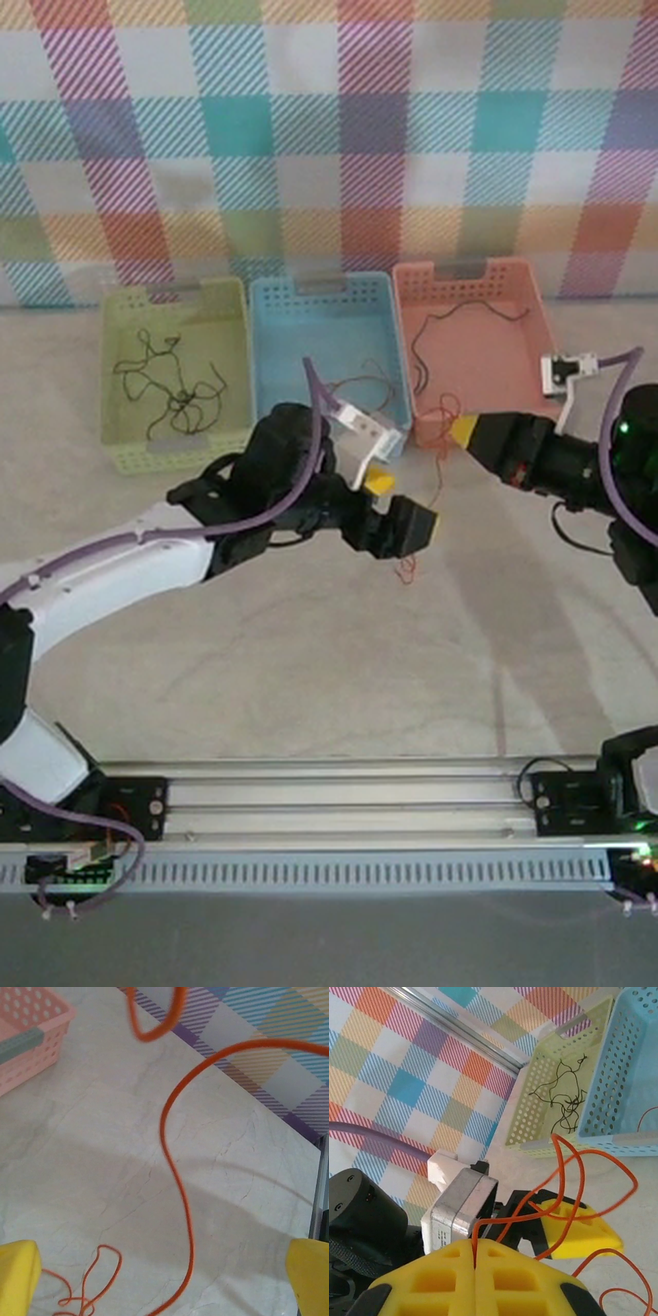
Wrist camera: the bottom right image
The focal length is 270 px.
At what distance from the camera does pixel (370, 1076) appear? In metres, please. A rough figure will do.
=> 0.72 metres
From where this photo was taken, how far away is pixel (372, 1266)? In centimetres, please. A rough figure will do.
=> 19 centimetres
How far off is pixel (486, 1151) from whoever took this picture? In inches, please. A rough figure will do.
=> 36 inches
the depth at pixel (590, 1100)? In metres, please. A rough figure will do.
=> 0.43 metres
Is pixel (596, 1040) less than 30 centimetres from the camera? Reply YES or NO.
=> NO
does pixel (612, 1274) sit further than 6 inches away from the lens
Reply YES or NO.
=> YES
